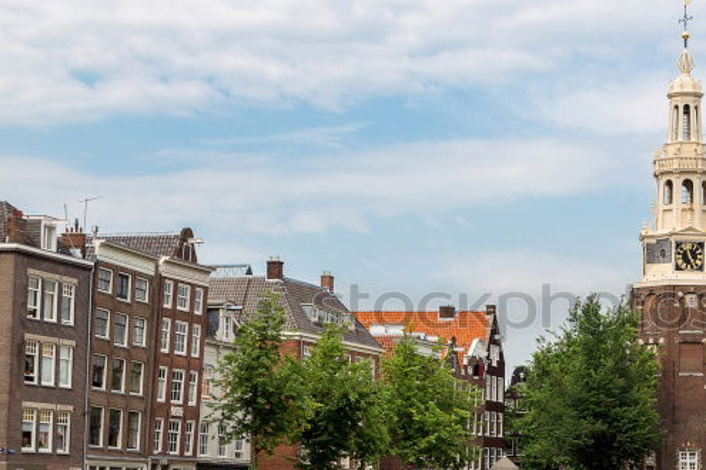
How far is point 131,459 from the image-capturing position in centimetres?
7931

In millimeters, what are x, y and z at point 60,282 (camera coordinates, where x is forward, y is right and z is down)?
(73770, -14332, 2394)

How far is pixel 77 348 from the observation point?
245 feet

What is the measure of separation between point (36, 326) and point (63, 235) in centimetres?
610

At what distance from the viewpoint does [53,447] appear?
72669mm

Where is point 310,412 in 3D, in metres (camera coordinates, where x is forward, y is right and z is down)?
(79.49, -2.31, 9.61)

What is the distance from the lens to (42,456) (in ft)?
235

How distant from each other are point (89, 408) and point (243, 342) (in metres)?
8.77

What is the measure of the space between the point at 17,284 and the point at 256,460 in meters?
15.6

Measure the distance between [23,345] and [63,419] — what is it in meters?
4.93

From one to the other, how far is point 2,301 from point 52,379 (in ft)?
17.2

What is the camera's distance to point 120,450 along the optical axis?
7838 cm

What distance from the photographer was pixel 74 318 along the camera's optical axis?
74.8 m

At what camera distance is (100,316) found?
77.3 meters

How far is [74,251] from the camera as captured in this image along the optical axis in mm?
75962

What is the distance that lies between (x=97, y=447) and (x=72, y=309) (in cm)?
753

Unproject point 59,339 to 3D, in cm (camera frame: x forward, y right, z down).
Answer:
(7344, -1437, 519)

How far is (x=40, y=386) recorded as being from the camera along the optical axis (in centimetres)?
7218
